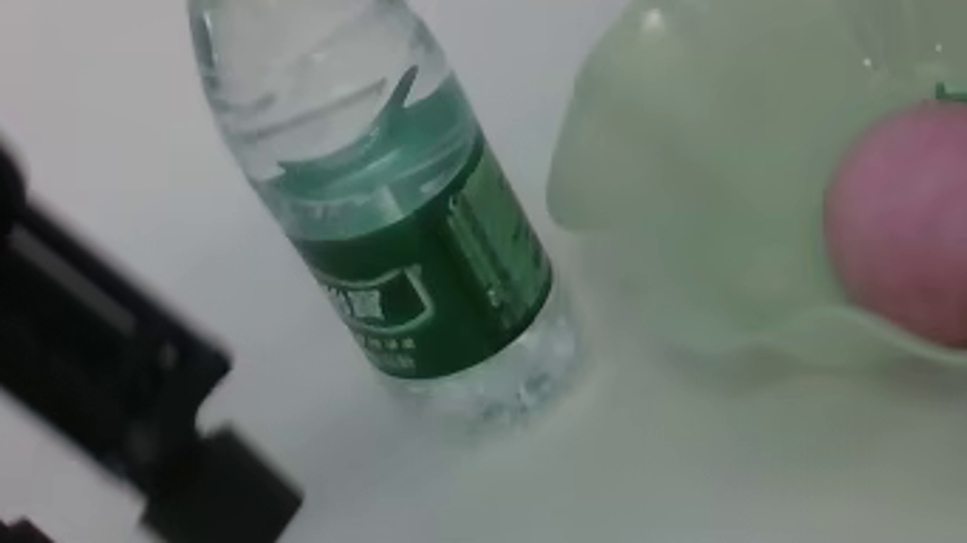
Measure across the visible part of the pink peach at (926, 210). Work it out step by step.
Actual span: about 6.1 cm
Edge pixels: (919, 339), (933, 99)
Apparent span = sqrt((933 - 919)^2 + (339 - 99)^2) = 240 px
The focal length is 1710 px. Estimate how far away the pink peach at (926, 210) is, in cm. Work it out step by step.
Distance from the camera = focal length * actual span / apparent span = 1710 * 6.1 / 240 = 43.5 cm
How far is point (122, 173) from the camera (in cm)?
65.7
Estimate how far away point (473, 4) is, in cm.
66.5
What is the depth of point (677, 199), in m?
0.491
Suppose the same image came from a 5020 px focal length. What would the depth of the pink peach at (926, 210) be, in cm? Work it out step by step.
Distance from the camera = focal length * actual span / apparent span = 5020 * 6.1 / 240 = 127.6 cm
